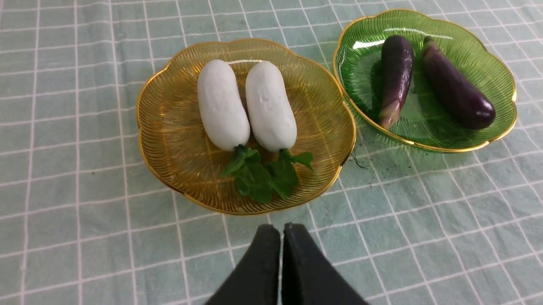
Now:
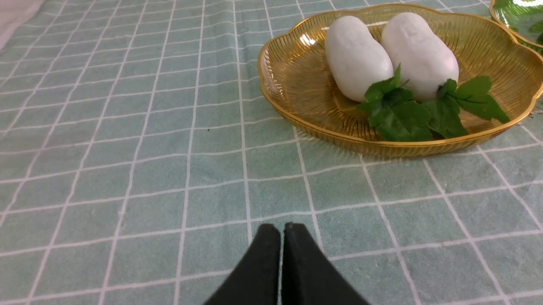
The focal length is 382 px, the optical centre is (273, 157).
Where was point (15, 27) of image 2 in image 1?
out of view
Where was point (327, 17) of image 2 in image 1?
[202, 49]
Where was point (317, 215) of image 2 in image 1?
[185, 261]
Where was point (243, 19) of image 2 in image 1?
[120, 17]
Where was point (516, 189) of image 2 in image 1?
[319, 232]
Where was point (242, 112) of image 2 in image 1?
[123, 152]
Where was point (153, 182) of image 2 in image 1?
[48, 234]
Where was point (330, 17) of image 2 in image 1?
[205, 49]
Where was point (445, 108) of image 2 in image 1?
[284, 164]
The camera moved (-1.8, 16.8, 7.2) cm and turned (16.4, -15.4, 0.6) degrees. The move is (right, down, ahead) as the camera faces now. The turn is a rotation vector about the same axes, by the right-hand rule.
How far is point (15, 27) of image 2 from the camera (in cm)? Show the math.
Match in image 1: out of view, so can't triangulate
Estimated depth: about 58.7 cm
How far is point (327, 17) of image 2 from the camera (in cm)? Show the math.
Match in image 1: (202, 49)
Lens distortion: small
Without the rotation = (202, 49) rotated by (-16.4, 15.4, -0.6) degrees = (306, 163)
Shift in y = 163 - 17 = 146 px
Pixels from centre = 163 - 157 = 6 px
Depth = (focal length * move down - pixels from centre * move ahead) / shift = (382 * 16.8 - 6 * 7.2) / 146 = (6417.6 - 43.2) / 146 = 6374.4 / 146 = 43.7 cm
